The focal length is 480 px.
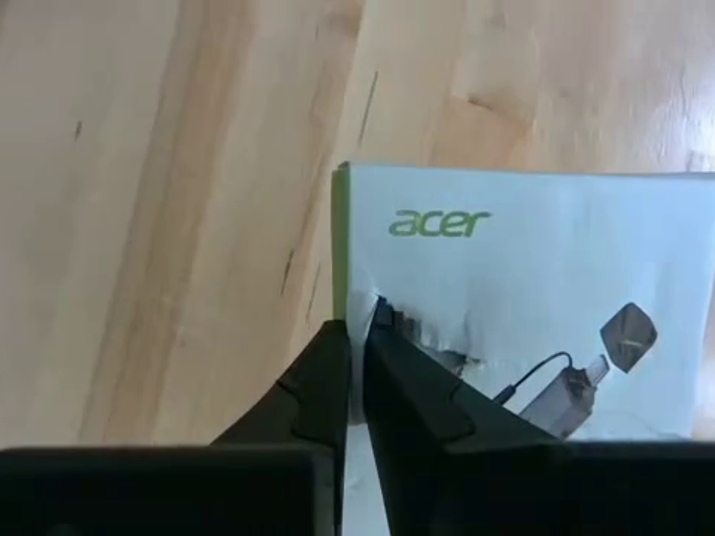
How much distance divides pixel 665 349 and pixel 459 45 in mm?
153

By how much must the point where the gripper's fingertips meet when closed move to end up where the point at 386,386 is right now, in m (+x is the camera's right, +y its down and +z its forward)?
(0.003, 0.001, -0.027)

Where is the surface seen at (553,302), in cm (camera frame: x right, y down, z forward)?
(4.4, 0.8, 11.4)

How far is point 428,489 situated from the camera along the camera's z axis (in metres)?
0.064

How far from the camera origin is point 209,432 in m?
0.174

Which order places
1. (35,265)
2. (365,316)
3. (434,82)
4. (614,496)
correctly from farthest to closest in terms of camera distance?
1. (434,82)
2. (35,265)
3. (365,316)
4. (614,496)

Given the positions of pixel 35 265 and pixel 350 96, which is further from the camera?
pixel 350 96

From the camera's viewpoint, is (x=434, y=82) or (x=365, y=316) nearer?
(x=365, y=316)

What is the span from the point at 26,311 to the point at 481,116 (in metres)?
0.197

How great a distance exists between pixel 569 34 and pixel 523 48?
0.087 ft

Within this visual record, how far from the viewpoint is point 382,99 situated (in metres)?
0.205

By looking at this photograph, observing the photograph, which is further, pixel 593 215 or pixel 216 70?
pixel 216 70

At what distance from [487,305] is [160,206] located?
12.5 cm

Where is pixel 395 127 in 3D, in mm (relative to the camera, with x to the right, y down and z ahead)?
(15, -59, 206)

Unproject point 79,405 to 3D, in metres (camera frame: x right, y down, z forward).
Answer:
(-0.097, 0.048, 0.162)

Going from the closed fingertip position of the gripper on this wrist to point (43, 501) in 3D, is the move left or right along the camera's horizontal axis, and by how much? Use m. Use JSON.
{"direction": "left", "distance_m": 0.025}

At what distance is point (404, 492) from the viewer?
0.075 metres

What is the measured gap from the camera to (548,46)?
0.758ft

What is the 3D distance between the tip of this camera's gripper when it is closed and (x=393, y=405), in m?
0.031

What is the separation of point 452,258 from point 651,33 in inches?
8.66

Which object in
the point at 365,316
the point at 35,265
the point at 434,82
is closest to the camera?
the point at 365,316

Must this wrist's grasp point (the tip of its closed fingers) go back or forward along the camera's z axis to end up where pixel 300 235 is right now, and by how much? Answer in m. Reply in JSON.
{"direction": "forward", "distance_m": 0.079}

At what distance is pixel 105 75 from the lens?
173mm

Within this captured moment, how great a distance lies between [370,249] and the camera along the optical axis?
0.102 meters

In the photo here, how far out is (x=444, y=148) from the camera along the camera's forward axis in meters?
0.212

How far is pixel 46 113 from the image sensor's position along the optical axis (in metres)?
0.166

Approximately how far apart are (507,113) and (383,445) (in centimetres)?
18.0
